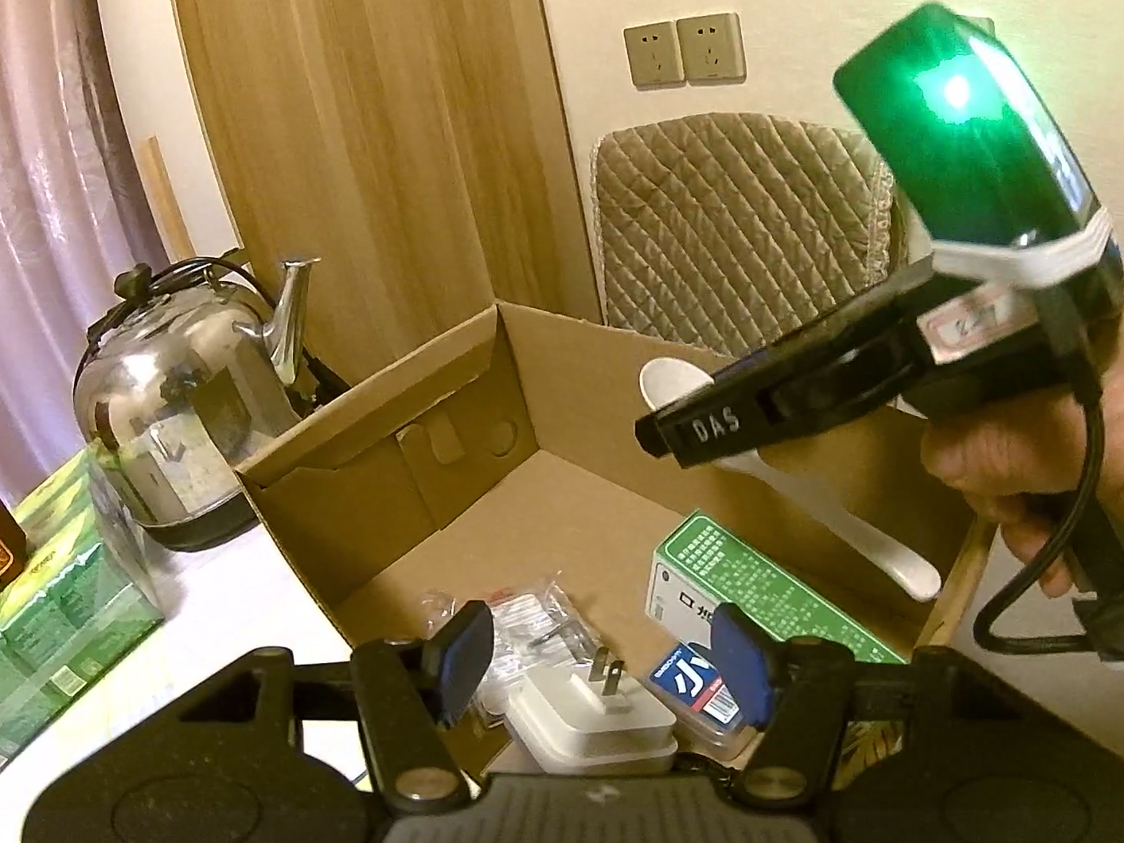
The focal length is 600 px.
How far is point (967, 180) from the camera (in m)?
0.09
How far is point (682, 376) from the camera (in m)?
0.25
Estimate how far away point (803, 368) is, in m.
0.15
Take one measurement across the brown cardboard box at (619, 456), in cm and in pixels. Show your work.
Actual span ≈ 16.9 cm
Endpoints: (601, 631), (632, 333)
Span in the image = √((632 - 601)² + (631 - 333)²) = 300 px
